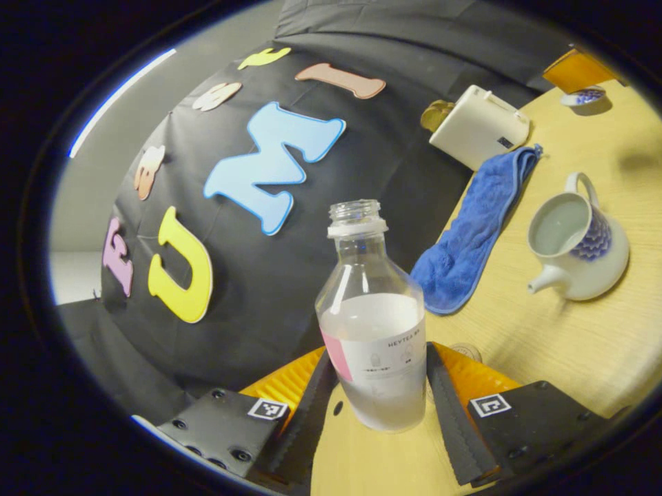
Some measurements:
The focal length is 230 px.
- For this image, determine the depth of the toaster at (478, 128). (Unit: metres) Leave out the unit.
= 0.359
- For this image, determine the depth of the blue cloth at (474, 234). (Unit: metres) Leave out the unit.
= 0.321
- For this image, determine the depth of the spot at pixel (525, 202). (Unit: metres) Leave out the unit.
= 0.245
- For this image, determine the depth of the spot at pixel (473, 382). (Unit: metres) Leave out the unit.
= 0.068
